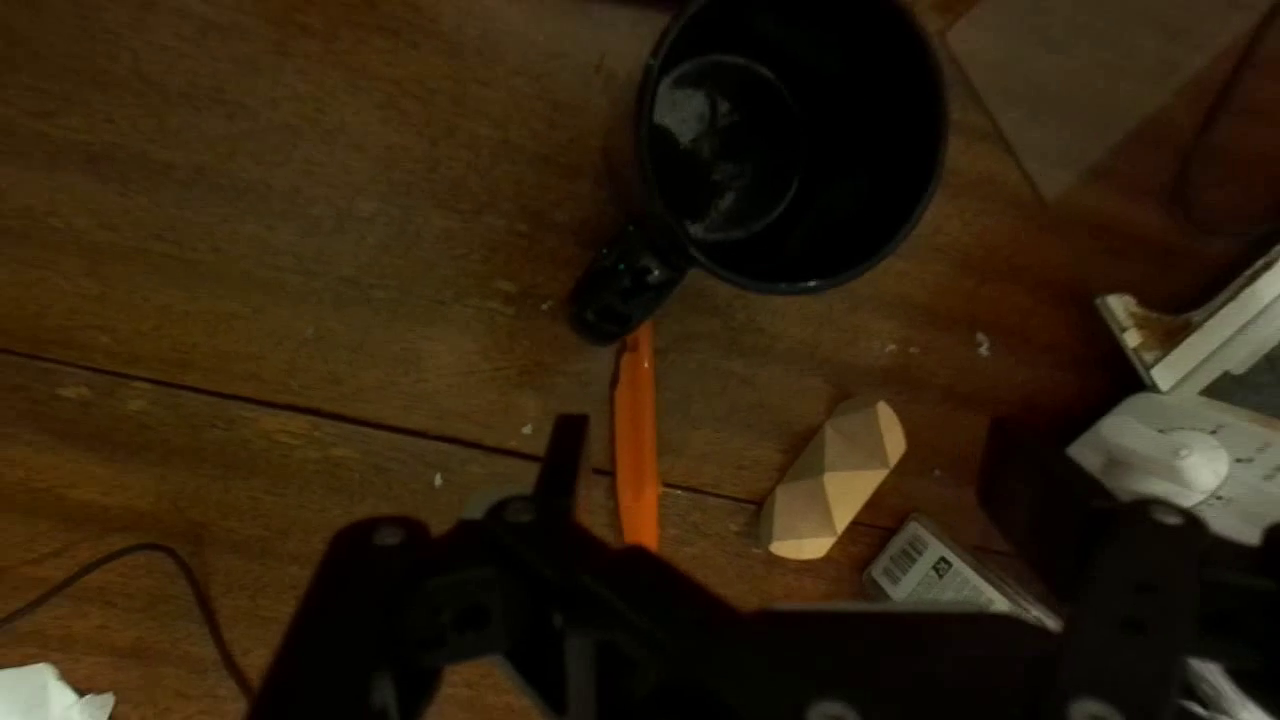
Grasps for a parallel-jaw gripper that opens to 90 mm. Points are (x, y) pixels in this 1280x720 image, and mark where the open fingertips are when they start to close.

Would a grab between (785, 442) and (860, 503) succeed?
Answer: Yes

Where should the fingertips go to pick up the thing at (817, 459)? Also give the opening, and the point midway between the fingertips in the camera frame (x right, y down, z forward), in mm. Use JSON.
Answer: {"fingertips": [[772, 557], [885, 380]], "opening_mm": 88, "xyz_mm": [76, 45, 306]}

